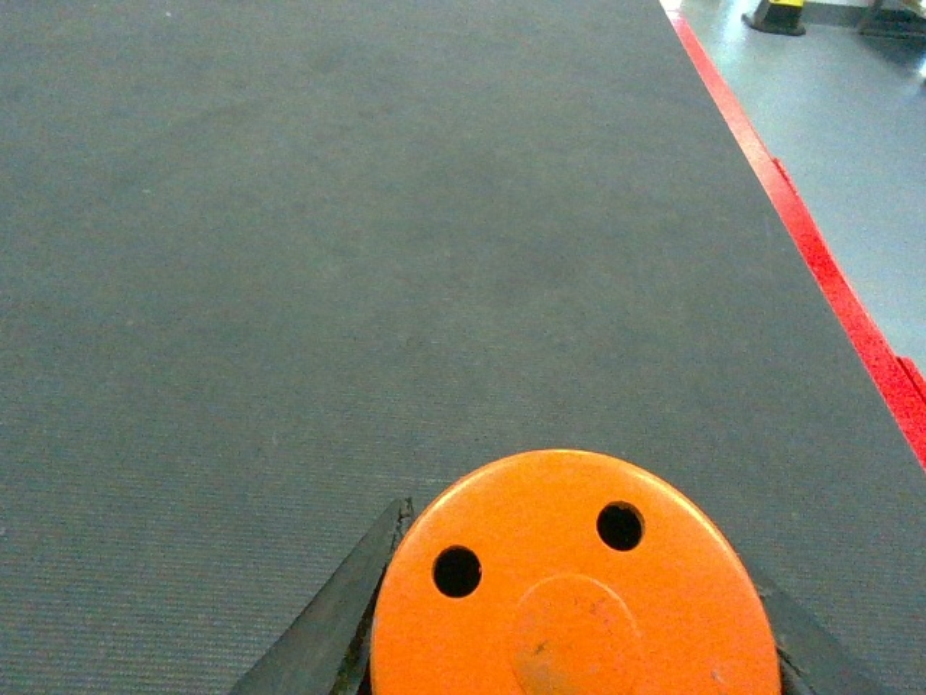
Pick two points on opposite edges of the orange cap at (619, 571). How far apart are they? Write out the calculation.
Real size ≈ 4.3 cm
Endpoints: (387, 571), (745, 571)
Size in the image = 745 − 387 = 358 px
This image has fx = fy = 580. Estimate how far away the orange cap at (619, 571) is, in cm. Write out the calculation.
Distance from the camera = focal length × real size / size in the image = 580 × 4.3 / 358 = 7.0 cm
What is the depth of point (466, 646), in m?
0.065
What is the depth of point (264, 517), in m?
0.260
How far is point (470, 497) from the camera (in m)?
0.072
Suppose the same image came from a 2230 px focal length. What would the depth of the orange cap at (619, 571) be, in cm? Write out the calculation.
Distance from the camera = focal length × real size / size in the image = 2230 × 4.3 / 358 = 26.8 cm
